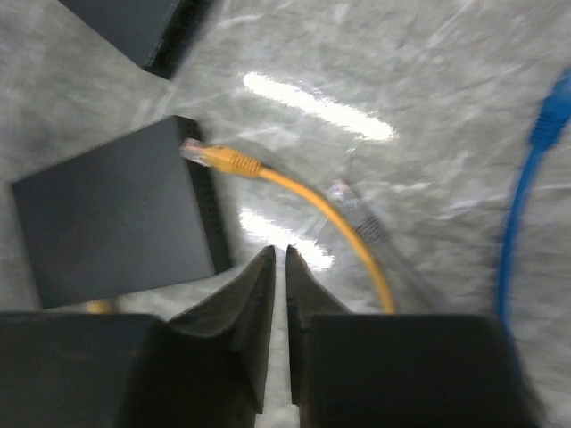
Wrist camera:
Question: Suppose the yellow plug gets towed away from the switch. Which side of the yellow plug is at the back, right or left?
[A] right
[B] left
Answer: B

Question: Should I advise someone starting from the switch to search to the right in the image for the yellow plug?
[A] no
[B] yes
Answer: B

